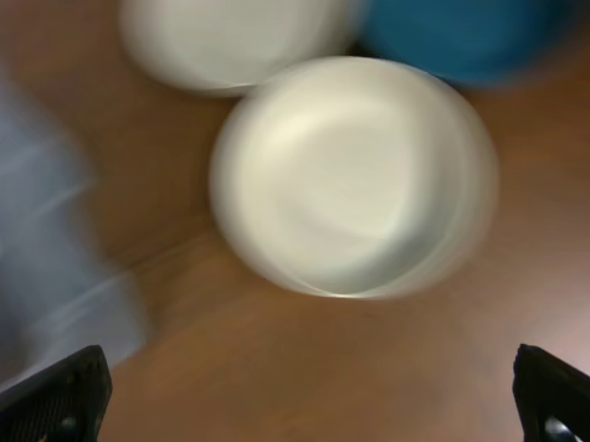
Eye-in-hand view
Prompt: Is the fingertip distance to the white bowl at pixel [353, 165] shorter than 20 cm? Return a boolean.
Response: false

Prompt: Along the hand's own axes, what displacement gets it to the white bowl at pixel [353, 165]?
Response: 4.5 cm right, then 3.5 cm down, then 28.5 cm forward

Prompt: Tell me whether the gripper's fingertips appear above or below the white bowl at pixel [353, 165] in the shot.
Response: below

